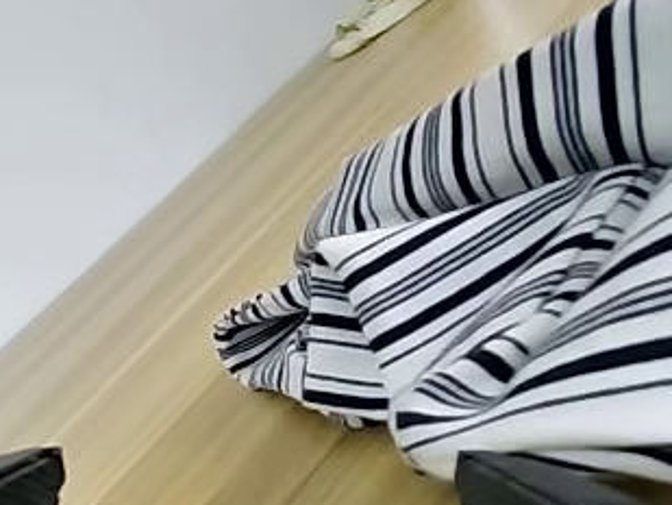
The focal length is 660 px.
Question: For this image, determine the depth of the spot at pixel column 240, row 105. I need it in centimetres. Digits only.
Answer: 77.0

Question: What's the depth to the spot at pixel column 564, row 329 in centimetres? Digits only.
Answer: 12.2

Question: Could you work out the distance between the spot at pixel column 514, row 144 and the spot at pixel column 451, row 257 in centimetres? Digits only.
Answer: 3.1

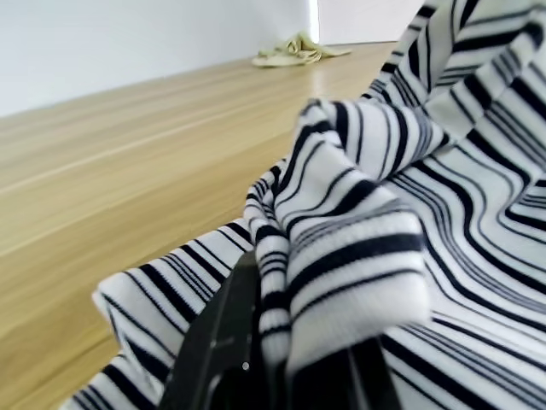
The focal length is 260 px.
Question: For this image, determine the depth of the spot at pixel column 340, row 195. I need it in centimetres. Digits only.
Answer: 6.6

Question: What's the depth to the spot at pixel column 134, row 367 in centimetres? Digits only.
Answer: 8.4

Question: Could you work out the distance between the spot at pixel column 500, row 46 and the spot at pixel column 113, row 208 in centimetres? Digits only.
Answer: 23.6

